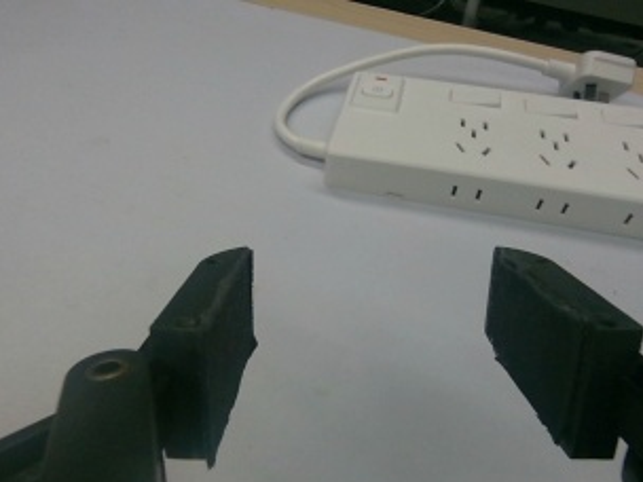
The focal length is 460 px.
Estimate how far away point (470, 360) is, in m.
0.192
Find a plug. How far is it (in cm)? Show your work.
Position in the image: (599, 79)
Edges: (572, 73), (633, 81)
Size in the image = sqrt((633 - 572)**2 + (81 - 73)**2) = 62 px
Real size ~ 3.6 cm
Depth = focal length * real size / size in the image = 460 * 3.6 / 62 = 26.7 cm
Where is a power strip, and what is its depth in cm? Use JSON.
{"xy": [614, 170], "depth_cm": 23.6}
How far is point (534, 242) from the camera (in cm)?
23.5
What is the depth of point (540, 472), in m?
0.164
